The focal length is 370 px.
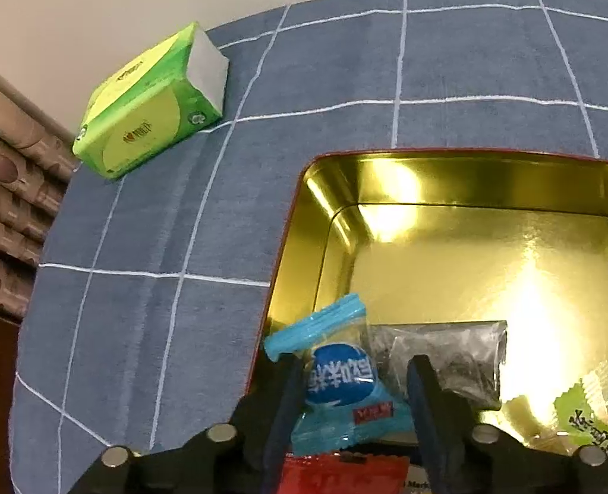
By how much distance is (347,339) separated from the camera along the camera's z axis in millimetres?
128

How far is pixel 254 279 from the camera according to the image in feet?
0.68

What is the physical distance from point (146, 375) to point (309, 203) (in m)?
0.15

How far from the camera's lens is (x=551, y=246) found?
0.484ft

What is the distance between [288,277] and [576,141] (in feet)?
0.59

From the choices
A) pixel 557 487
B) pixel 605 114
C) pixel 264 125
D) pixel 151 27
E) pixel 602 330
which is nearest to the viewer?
pixel 557 487

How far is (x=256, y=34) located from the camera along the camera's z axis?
32.6 centimetres

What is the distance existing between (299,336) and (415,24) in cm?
26.0

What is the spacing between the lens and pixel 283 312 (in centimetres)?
15.1

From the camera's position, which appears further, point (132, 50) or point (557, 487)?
point (132, 50)

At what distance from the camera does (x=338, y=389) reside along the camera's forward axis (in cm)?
11.4

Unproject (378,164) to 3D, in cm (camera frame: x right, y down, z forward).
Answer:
(3.3, -3.7, 15.8)

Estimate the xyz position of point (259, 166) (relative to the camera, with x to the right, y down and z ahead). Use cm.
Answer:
(-3.0, -5.4, 24.0)

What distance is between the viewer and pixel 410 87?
221mm

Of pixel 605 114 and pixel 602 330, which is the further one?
pixel 605 114

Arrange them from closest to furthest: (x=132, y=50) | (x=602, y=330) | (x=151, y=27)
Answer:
(x=602, y=330) < (x=151, y=27) < (x=132, y=50)

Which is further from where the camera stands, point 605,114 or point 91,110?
point 91,110

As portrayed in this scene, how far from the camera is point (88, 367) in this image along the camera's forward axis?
0.785ft

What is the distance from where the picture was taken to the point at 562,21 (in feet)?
0.65

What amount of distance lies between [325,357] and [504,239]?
107 mm

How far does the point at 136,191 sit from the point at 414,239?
0.23 m

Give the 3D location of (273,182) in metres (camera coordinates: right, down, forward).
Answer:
(-0.020, -0.041, 0.230)

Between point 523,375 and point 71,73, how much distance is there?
2.326 ft
